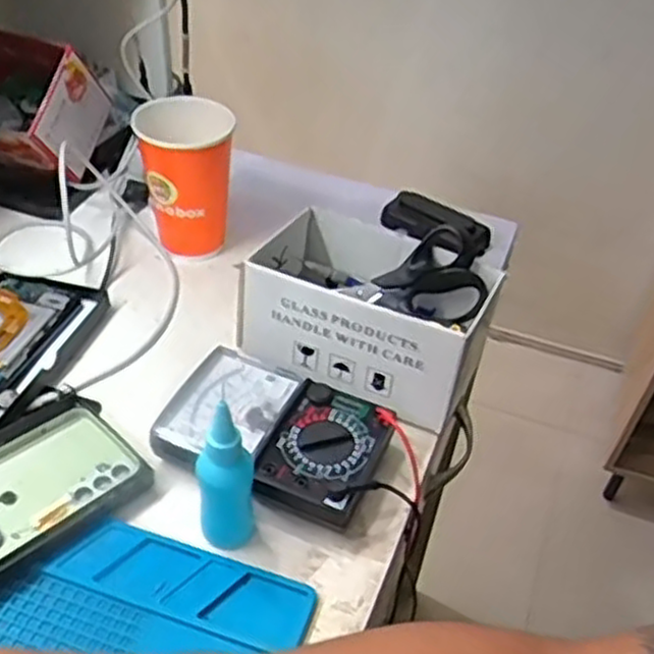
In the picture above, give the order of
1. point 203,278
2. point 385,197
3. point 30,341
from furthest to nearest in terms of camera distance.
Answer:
1. point 385,197
2. point 203,278
3. point 30,341

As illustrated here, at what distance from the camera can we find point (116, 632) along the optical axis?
456 millimetres

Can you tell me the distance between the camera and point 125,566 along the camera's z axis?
486 millimetres

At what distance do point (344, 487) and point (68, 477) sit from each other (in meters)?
0.19

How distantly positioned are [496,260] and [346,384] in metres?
0.26

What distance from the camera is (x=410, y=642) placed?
40.0 centimetres

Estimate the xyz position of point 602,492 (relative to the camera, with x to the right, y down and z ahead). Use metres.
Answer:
(0.528, 0.317, 1.471)

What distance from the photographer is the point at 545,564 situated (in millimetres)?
1391

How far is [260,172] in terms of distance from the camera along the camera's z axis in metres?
0.84

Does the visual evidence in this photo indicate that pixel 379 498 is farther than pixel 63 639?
Yes

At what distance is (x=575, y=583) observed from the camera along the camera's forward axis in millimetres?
1365

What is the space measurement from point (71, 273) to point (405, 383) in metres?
0.33

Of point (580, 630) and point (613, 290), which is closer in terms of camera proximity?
point (580, 630)

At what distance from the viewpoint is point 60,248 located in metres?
0.70

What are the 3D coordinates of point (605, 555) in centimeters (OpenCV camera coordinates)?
(50.6, 41.5, 138.4)

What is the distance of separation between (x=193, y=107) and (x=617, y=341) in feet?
4.20

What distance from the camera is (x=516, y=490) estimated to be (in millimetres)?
1489

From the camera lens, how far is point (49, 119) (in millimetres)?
726

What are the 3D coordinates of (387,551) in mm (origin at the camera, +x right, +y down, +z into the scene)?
(41, 151, 511)

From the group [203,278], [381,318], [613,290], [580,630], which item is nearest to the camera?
[381,318]

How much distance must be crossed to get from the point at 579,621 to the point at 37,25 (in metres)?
1.22

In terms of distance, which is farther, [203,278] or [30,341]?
[203,278]

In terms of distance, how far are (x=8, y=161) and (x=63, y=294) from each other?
0.704 feet
